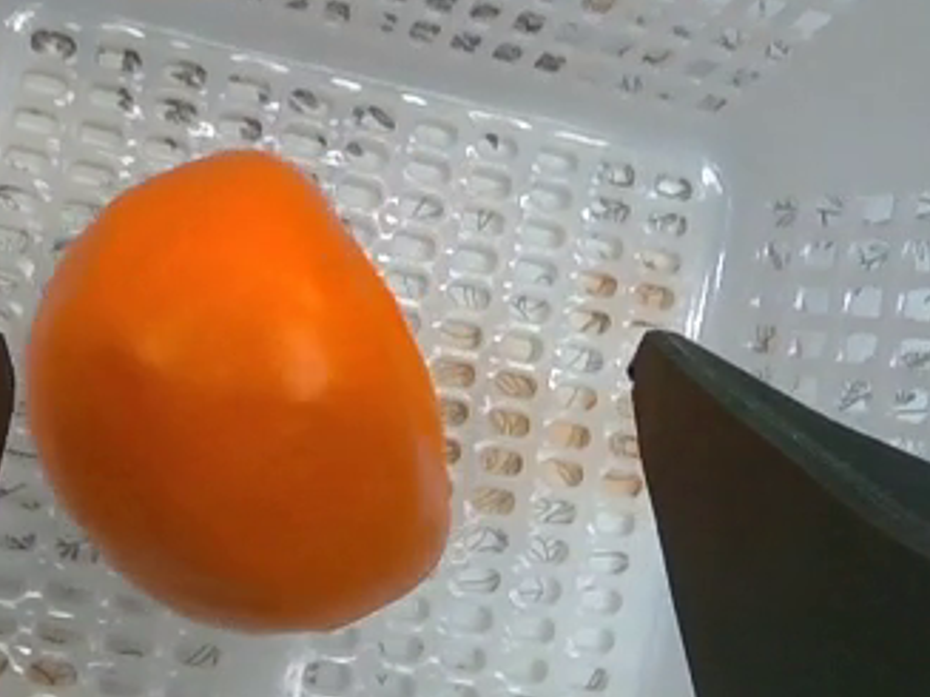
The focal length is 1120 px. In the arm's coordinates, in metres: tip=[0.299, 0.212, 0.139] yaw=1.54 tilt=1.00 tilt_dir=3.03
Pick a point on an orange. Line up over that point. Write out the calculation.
Orange: pixel (237, 388)
Spot straight below the gripper: (300, 362)
Error right in the image: about -0.009 m
Error up in the image: about -0.004 m
Image right, in the arm's axes = (cos(yaw), sin(yaw)) = (cos(1.54), sin(1.54)) = (0.031, 1.000)
Image up, in the arm's axes = (-sin(yaw), cos(yaw)) = (-1.000, 0.031)
Move = error right * image right + error up * image up = -0.009 * (0.031, 1.000) + (-0.004) * (-1.000, 0.031) = (0.004, -0.009) m
New position = tip + move = (0.299, 0.212) + (0.004, -0.009) = (0.303, 0.203) m
Distance to move = sqrt(0.004^2 + (-0.009)^2) = 0.010 m
Lined up before moving (within 0.02 m)? 0.010 < 0.02, so yes
